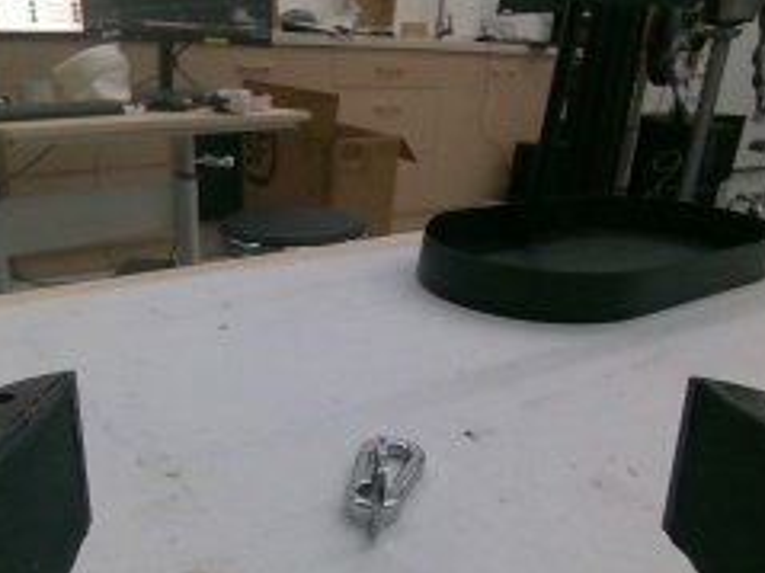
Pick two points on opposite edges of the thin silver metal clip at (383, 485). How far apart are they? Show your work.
True span ≈ 2.0 cm
Opposite edges: (352, 469), (406, 498)
Apparent span = √((406 − 352)² + (498 − 469)²) = 61 px
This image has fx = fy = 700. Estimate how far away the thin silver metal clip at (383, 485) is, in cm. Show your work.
Depth = focal length × true span ÷ apparent span = 700 × 2.0 ÷ 61 = 23.0 cm
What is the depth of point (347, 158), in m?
2.147
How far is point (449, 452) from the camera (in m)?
0.257
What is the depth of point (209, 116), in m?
1.549
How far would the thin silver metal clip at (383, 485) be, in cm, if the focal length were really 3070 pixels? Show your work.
Depth = focal length × true span ÷ apparent span = 3070 × 2.0 ÷ 61 = 100.7 cm
